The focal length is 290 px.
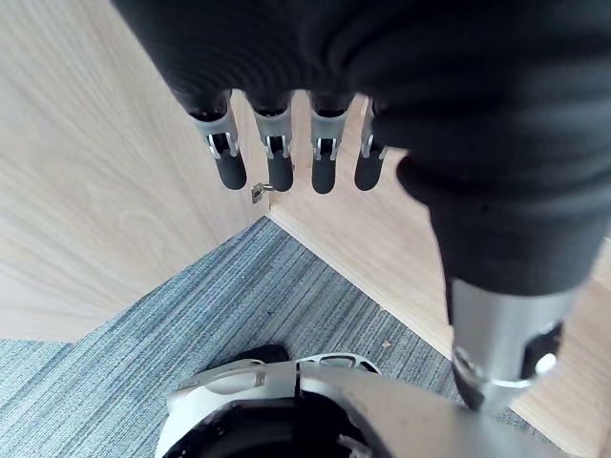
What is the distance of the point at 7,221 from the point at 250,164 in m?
0.280

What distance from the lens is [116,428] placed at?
0.514 m

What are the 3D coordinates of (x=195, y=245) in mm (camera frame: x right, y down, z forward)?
(-220, 14, 530)

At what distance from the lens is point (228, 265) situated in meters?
0.647

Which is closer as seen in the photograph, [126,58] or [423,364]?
[126,58]

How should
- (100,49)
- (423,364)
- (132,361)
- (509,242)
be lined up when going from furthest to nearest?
(423,364)
(132,361)
(100,49)
(509,242)

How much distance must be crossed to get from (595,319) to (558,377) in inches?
6.85

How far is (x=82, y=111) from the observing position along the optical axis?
0.221 meters

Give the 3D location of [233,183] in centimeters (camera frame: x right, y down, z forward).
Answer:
(-4.4, -2.9, 15.7)

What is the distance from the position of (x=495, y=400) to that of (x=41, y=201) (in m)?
0.347

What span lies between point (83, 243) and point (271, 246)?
0.384 meters

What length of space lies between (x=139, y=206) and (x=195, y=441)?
34.2cm

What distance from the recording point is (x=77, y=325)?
1.530 feet

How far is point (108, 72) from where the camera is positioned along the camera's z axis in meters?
0.213

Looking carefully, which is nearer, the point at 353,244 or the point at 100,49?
the point at 100,49

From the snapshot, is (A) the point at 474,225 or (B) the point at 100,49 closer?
(A) the point at 474,225

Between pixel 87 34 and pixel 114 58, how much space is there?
0.075 ft

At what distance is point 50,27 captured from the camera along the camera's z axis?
0.556ft

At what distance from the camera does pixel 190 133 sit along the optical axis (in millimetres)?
313

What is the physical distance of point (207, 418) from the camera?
0.247 feet

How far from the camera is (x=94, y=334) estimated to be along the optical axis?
0.560 metres

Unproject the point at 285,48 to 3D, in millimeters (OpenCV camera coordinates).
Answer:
(-6, -40, 60)

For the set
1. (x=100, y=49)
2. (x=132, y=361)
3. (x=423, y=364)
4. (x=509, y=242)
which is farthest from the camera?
(x=423, y=364)
